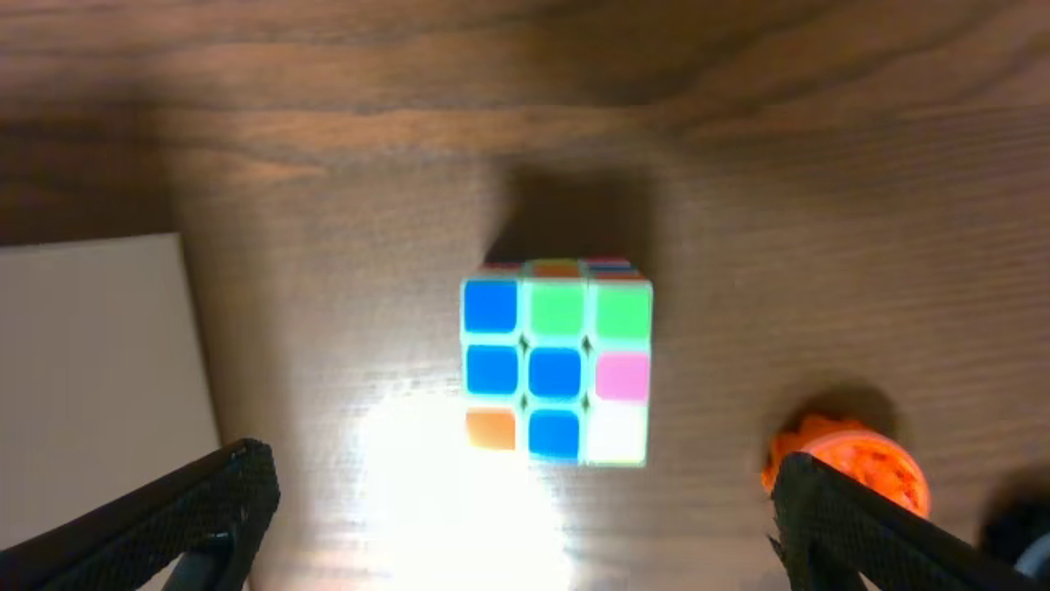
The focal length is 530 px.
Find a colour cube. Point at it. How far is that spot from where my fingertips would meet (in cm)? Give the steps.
Where the fingertips would meet: pixel (519, 489), depth ≈ 9.5 cm
Colour cube: pixel (555, 314), depth ≈ 15.3 cm
Ahead = object depth - fingertip depth = 15.3 - 9.5 = 5.8 cm
Right of the fingertips ≈ 1.0 cm
Down from the fingertips ≈ -2.9 cm
Straight-line distance = sqrt(ahead^2 + right^2 + down^2) = sqrt(5.8^2 + 1.0^2 + (-2.9)^2) = 6.6 cm
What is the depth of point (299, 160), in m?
0.205
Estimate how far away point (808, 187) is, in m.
0.197
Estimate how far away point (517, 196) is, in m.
0.203
